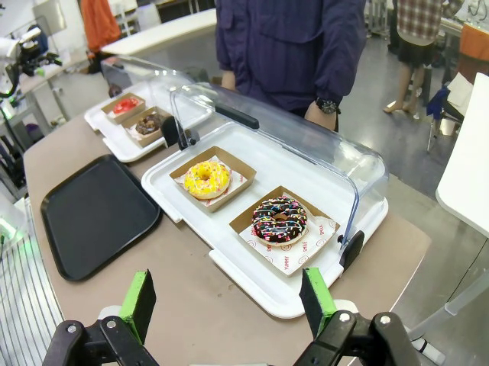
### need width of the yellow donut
9 cm

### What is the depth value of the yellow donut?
57 cm

